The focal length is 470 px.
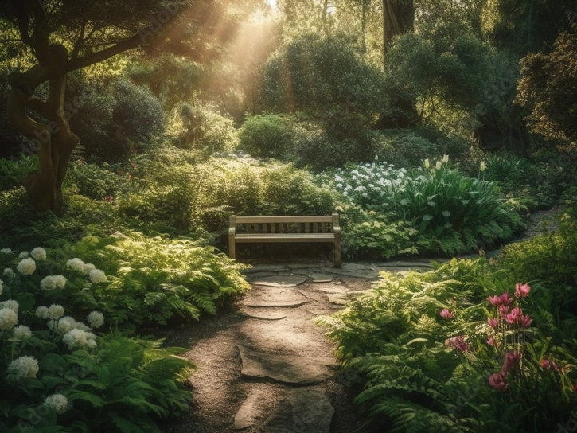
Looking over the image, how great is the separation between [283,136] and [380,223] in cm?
799

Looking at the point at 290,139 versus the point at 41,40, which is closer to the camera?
the point at 41,40

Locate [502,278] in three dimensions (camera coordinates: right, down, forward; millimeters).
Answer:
(2000, 587, 4519)

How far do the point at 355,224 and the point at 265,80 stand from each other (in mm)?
8279

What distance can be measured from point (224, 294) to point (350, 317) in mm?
1696

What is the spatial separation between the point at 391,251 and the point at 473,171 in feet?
24.0

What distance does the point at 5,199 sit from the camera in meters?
7.85

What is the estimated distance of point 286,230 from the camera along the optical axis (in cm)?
845

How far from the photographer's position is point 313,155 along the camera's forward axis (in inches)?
522

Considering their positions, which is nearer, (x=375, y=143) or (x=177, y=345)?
(x=177, y=345)

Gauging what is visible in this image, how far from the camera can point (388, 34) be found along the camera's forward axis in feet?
63.3

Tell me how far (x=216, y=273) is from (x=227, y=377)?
1.89m

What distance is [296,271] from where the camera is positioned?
7.23 metres

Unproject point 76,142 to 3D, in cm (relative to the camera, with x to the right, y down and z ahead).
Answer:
(-352, -122, 765)

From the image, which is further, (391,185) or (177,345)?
(391,185)

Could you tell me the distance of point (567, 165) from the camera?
44.1ft

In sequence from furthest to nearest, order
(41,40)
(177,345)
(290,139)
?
(290,139), (41,40), (177,345)

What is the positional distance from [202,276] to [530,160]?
50.0 ft

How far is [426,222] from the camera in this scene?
879cm

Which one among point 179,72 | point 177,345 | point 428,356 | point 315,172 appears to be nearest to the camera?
point 428,356

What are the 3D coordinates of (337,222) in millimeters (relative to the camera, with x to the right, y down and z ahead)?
(791, 98, 7674)

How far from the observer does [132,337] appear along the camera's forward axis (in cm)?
419

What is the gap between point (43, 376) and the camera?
2807mm
